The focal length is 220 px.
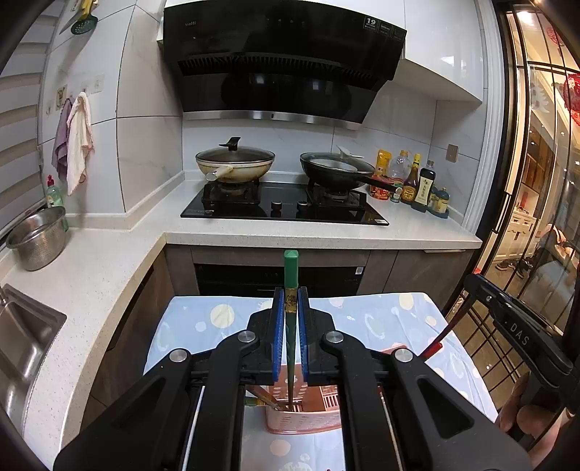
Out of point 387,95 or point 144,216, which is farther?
point 387,95

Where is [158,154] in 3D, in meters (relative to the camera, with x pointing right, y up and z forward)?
(-0.538, 0.329, 0.756)

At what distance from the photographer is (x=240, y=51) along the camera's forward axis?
572mm

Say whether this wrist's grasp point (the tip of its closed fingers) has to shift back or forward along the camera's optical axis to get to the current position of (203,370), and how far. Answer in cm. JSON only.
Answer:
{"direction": "back", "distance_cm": 6.9}

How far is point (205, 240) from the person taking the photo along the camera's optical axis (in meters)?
0.62

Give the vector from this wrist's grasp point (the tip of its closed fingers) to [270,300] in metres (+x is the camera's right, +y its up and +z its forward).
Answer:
(-0.041, -0.104, 0.331)

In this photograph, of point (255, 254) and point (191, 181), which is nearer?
point (255, 254)

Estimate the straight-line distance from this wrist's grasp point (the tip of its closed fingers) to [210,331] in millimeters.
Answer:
344

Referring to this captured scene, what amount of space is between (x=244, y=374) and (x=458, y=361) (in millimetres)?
539

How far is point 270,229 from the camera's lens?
679 mm

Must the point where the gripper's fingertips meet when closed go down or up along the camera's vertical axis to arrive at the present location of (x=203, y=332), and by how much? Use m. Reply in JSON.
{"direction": "down", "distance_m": 0.157}

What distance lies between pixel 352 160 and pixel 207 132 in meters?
0.72

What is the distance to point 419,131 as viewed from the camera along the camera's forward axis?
1081mm

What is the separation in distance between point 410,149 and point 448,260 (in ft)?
2.32

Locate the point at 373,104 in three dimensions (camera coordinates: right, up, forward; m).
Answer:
(0.452, 0.710, 0.998)

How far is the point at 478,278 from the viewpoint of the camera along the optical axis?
15.1 centimetres

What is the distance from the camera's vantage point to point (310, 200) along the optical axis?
0.92m

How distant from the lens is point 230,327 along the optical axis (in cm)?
40.7

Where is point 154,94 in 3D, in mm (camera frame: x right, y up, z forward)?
(-512, 531, 596)

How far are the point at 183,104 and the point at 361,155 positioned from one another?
3.150 ft

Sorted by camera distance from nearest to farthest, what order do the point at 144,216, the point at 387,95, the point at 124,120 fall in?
1. the point at 124,120
2. the point at 144,216
3. the point at 387,95

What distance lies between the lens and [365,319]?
1.518 ft

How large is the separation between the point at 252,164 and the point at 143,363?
0.72 meters

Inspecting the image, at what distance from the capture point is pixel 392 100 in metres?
0.99

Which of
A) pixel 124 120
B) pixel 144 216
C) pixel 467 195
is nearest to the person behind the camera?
pixel 124 120

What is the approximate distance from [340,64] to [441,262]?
903 millimetres

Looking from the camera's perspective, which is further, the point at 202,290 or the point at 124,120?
the point at 202,290
